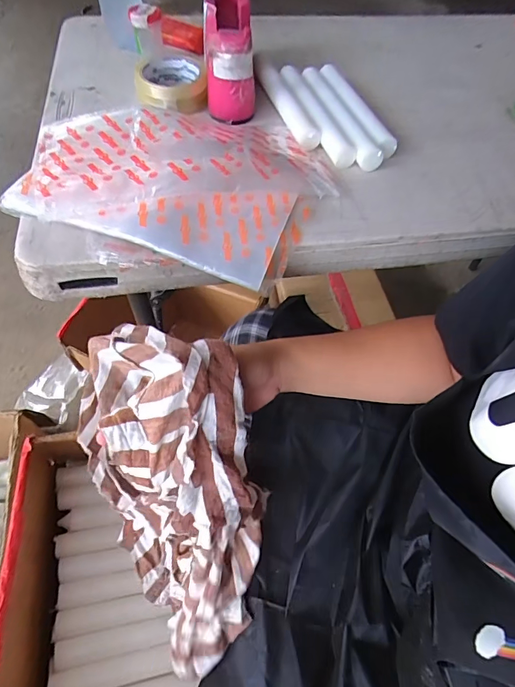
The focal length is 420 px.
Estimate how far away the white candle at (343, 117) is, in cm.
53.3
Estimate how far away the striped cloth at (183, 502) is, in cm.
39.4
